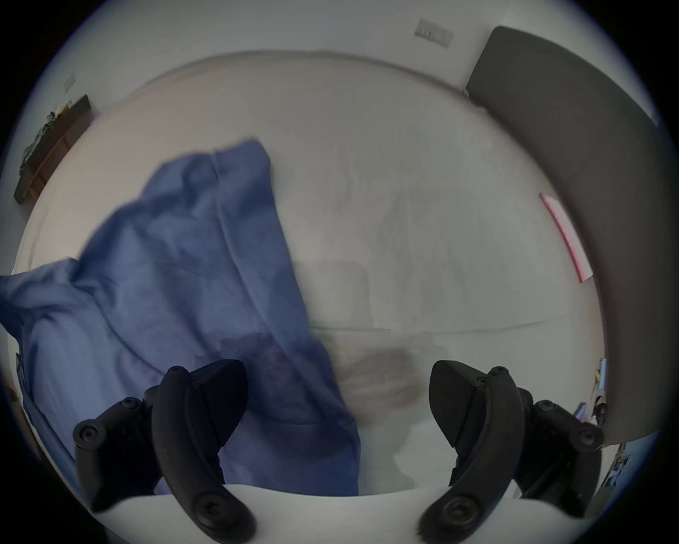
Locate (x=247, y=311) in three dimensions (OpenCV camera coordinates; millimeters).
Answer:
(-54, 23, 109)

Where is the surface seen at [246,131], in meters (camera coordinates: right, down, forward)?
(-0.106, -0.159, 0.175)

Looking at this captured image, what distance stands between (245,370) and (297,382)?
30 mm

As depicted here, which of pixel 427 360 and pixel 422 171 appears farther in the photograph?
pixel 422 171

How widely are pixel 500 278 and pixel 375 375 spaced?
0.150 metres

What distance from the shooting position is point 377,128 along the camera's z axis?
0.694 feet

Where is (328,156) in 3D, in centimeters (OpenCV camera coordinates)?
(-1.1, -11.2, 17.2)

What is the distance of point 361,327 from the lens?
11.6 cm

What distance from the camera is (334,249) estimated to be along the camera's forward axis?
13.4cm

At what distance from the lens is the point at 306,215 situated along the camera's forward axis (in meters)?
0.141

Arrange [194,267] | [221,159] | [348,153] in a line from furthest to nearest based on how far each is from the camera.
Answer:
[348,153]
[221,159]
[194,267]

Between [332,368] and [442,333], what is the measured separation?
7.8 cm

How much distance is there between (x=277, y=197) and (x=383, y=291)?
0.105 meters

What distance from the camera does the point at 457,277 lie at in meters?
0.142

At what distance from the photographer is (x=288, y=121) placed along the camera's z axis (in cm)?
19.1

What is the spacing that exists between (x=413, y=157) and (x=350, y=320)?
19.6 centimetres

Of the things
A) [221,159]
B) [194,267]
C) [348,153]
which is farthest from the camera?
[348,153]

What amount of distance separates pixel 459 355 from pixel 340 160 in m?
0.192

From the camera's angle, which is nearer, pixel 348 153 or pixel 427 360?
pixel 427 360

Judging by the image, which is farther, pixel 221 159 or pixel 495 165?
pixel 495 165

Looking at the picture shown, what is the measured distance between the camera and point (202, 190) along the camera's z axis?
0.426ft

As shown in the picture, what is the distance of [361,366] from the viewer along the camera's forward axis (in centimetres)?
10.8

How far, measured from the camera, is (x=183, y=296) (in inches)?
4.05
